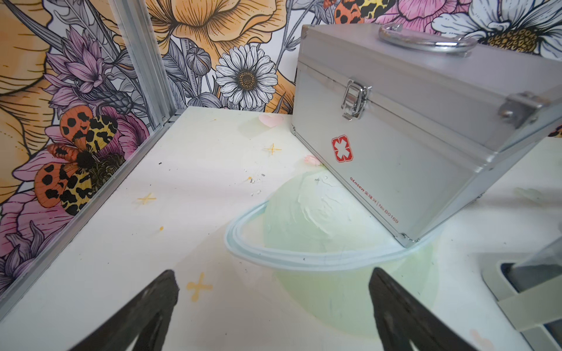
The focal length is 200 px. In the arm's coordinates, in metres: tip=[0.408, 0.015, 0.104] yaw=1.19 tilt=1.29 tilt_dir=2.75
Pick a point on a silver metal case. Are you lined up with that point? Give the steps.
Silver metal case: pixel (410, 137)
Going straight down, the gripper lands at: (270, 329)
Offset right in the image ≈ 0.122 m
Offset up in the image ≈ 0.113 m
Image right, in the arm's axes = (cos(yaw), sin(yaw)) = (cos(1.19), sin(1.19)) = (0.372, 0.928)
Image up, in the arm's axes = (-sin(yaw), cos(yaw)) = (-0.928, 0.372)
Move = offset right * image right + offset up * image up = 0.122 * (0.372, 0.928) + 0.113 * (-0.928, 0.372) = (-0.059, 0.155) m
Target = tip + move = (0.408, 0.015) + (-0.059, 0.155) = (0.349, 0.170) m
Length of the move = sqrt((-0.059)^2 + 0.155^2) = 0.166 m
Lined up (within 0.02 m)? 0.166 >= 0.02, so no
